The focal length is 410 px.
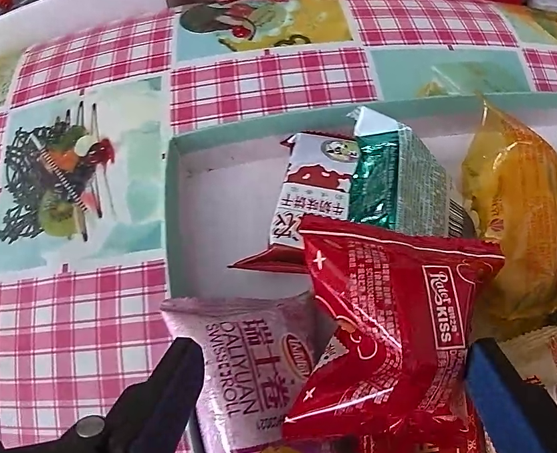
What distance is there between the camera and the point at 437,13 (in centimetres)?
26.0

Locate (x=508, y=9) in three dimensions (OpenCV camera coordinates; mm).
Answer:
(185, -185, 269)

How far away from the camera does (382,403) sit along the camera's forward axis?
0.114 m

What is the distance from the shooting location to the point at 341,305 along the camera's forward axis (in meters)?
0.118

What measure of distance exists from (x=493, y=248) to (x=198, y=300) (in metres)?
0.113

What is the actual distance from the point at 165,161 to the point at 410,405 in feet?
0.481

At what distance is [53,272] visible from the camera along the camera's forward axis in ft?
0.652

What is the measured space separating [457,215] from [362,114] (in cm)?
6.2

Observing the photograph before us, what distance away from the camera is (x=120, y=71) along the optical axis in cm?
24.6

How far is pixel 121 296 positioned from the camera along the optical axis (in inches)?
7.57

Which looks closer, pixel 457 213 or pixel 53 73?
pixel 457 213

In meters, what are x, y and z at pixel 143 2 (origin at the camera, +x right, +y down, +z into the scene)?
(-0.115, -0.181, 0.288)

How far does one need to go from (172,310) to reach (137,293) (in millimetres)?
56

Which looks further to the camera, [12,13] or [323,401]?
[12,13]

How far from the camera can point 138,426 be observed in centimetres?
7.3

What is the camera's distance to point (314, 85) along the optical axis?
23.7cm
